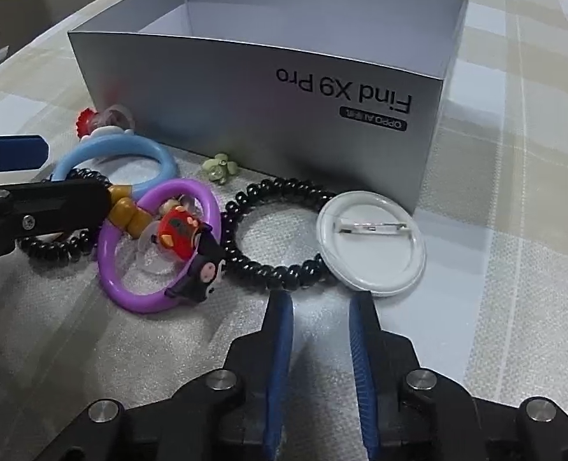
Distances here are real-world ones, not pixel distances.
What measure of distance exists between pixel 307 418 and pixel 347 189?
0.289 feet

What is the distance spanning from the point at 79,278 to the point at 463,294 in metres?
0.15

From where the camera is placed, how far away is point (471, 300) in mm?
128

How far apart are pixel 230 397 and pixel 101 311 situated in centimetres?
8.3

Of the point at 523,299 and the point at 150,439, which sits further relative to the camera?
the point at 523,299

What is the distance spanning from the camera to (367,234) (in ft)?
0.46

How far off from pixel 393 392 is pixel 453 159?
134mm

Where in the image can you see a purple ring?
(107, 262)

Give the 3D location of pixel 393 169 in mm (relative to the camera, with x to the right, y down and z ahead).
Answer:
(39, -22, 134)

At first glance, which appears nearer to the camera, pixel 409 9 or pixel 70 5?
pixel 409 9

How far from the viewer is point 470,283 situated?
132 mm

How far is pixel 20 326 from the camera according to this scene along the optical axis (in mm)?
133

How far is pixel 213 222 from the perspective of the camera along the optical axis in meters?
0.14

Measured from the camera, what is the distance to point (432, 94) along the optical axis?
10.5cm

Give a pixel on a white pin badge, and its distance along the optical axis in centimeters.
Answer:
(374,257), 13.5 centimeters

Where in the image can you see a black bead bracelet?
[246, 262]

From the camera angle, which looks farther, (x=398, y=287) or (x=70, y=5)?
(x=70, y=5)

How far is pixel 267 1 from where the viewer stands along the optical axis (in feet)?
0.68

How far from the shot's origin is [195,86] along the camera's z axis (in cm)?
15.1

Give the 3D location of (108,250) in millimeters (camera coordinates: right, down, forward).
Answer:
(-68, 9, 142)
